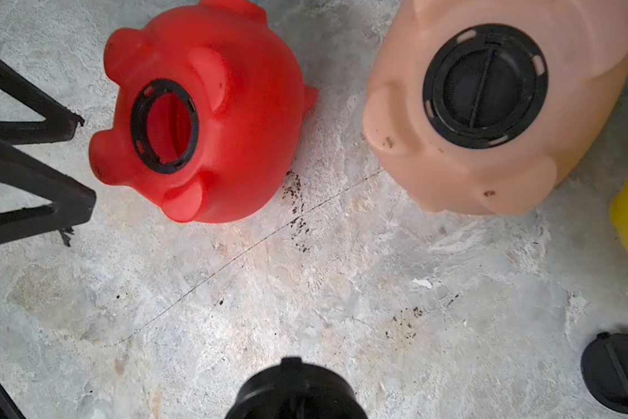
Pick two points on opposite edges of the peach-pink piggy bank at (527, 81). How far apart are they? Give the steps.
Real size ≈ 8.9 cm
Opposite edges: (395, 15), (605, 120)
Apparent size = sqrt((605 - 395)^2 + (120 - 15)^2) = 235 px
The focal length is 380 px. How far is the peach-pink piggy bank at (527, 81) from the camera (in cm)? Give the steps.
Distance = focal length * real size / apparent size = 380 * 8.9 / 235 = 14.4 cm
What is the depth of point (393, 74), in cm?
16.0
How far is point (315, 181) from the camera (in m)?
0.260
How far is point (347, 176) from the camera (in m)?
0.254
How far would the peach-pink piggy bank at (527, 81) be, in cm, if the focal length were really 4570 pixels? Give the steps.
Distance = focal length * real size / apparent size = 4570 * 8.9 / 235 = 173.1 cm
